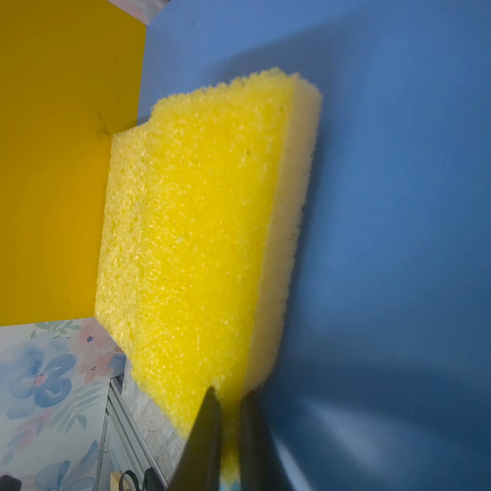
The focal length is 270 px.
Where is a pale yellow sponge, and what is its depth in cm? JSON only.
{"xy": [206, 190], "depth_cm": 9.2}
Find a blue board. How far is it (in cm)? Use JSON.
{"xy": [459, 372], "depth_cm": 5.6}
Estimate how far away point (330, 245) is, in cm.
7.9
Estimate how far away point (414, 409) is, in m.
0.062
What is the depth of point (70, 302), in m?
0.190
